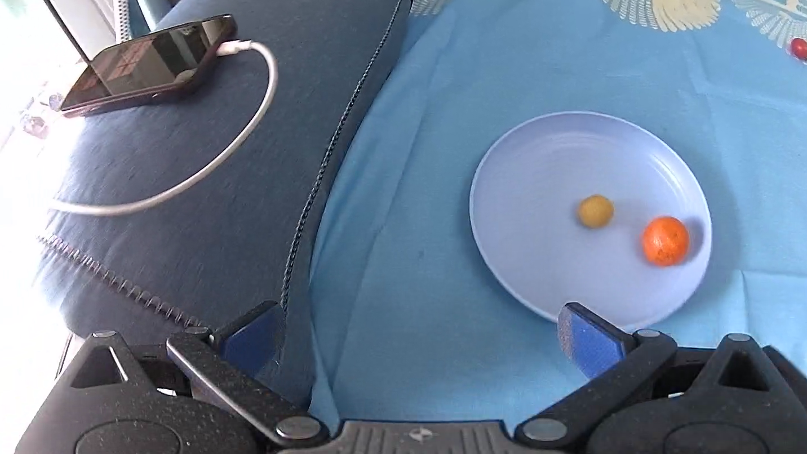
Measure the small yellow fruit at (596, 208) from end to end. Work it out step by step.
Real size ≈ 2.7 cm
Opposite edges: (587, 227), (603, 196)
Size in pixels = √((603 - 587)² + (227 - 196)²) = 35 px
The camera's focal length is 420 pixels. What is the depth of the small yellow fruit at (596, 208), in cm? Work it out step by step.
Distance = focal length · real size / size in pixels = 420 · 2.7 / 35 = 32.4 cm
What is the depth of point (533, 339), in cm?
28.0
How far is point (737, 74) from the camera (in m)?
0.391
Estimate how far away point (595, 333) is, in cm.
10.9
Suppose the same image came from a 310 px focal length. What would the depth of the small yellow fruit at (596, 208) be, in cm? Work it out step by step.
Distance = focal length · real size / size in pixels = 310 · 2.7 / 35 = 23.9 cm
